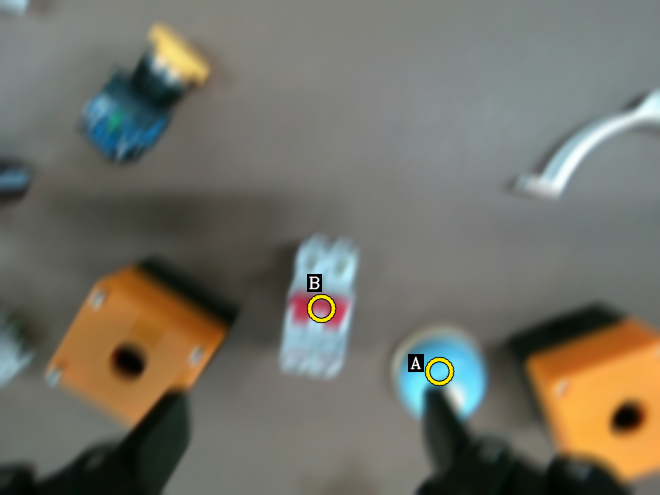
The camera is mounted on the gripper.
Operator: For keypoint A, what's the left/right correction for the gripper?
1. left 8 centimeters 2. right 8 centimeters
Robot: 2
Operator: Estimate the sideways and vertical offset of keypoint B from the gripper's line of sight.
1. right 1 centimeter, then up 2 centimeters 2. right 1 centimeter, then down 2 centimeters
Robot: 1
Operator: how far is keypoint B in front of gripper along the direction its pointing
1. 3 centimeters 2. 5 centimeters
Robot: 2
